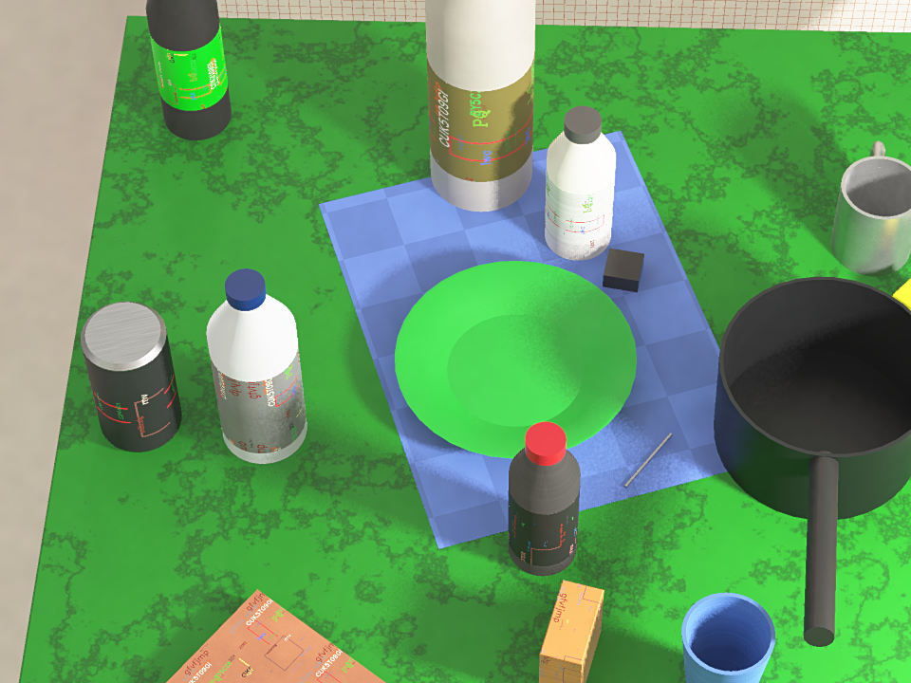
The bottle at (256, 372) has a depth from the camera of 1.84 m.
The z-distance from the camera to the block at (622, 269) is 2.03 m.
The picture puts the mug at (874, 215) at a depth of 1.99 m.
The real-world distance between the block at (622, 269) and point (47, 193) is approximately 1.27 m.
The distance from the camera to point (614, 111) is 2.16 m.
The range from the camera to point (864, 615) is 1.86 m.
